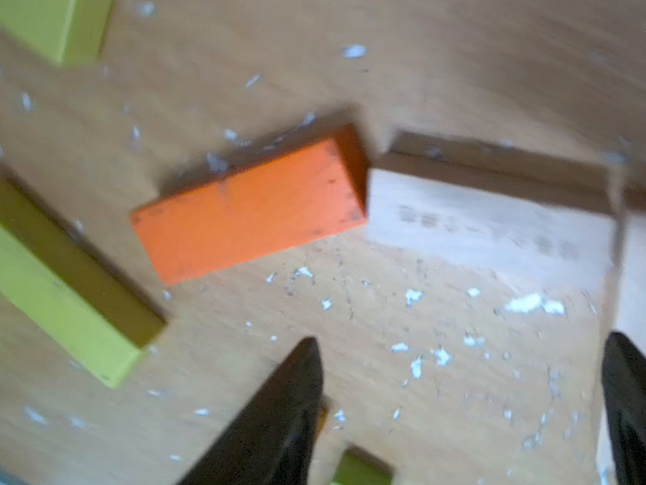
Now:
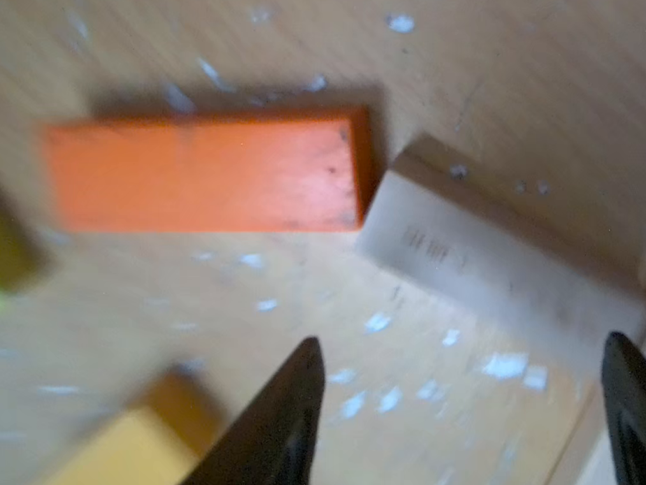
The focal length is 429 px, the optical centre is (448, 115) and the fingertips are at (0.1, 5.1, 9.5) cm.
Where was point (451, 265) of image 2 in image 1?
[446, 231]
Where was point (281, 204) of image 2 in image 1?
[305, 219]
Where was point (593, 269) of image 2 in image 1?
[560, 200]
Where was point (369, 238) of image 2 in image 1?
[378, 226]
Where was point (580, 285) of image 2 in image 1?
[552, 217]
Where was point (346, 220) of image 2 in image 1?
[355, 217]
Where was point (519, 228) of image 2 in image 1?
[491, 183]
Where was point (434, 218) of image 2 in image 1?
[418, 195]
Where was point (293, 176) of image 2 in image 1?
[306, 195]
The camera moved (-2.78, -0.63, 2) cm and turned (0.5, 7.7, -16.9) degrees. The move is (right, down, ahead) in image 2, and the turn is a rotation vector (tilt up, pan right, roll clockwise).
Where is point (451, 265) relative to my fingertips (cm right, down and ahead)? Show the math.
In image 1: (446, 231)
Lens distortion: small
Without the rotation = (446, 231) rotated by (-0.5, -7.7, 16.9) degrees = (354, 223)
Shift in x = 354 - 451 = -97 px
Pixels from centre = 354 - 448 = -94 px
Depth = (focal length · move right - pixels from centre · move ahead) / shift = (429 · (-2.78) - (-94) · 2) / (-97) = (-1192.62 - (-188)) / (-97) = -1004.62 / (-97) = 10.4 cm
Right of the camera ≈ 0.1 cm
Down from the camera ≈ 3.4 cm
Offset = (right, down, depth) - fingertips = (0.1, 3.4, 10.4) - (0.1, 5.1, 9.5) = (0.0, -1.7, 0.9) cm
Would closing now pinch that exact spot? maybe
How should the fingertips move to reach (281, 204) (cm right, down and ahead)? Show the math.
In image 1: (305, 219)
Lens distortion: small
Without the rotation = (305, 219) rotated by (-0.5, -7.7, 16.9) degrees = (211, 172)
Shift in x = 211 - 281 = -70 px
Pixels from centre = 211 - 448 = -237 px
Depth = (focal length · move right - pixels from centre · move ahead) / shift = (429 · (-2.78) - (-237) · 2) / (-70) = (-1192.62 - (-474)) / (-70) = -718.62 / (-70) = 10.3 cm
Right of the camera = (x - centre x) · depth / focal length = (281 - 448) · 10.3 / 429 = -4.0 cm
Down from the camera = (y - centre y) · depth / focal length = (204 - 115) · 10.3 / 429 = 2.1 cm
Offset = (right, down, depth) - fingertips = (-4.0, 2.1, 10.3) - (0.1, 5.1, 9.5) = (-4.1, -3.0, 0.8) cm
Would closing now pinch that exact spot? no
